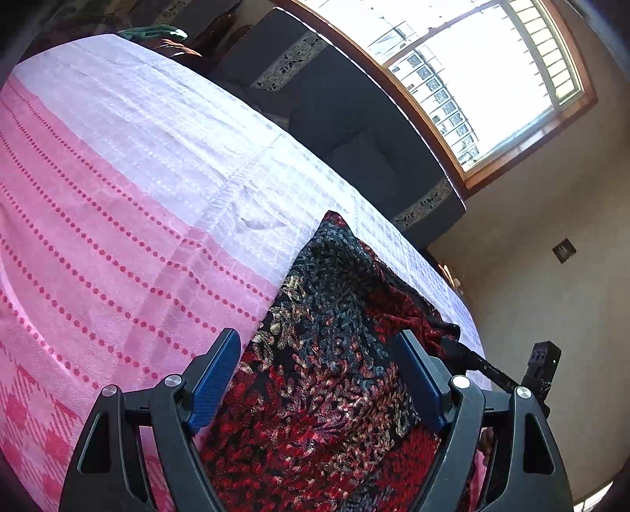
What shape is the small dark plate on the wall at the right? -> square
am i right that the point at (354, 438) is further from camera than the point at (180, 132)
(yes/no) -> no
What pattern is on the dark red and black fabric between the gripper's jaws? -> a leafy pattern
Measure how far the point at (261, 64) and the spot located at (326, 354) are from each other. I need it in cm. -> approx. 114.8 cm
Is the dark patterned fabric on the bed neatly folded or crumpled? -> It is crumpled in a loose heap.
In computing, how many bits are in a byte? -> eight
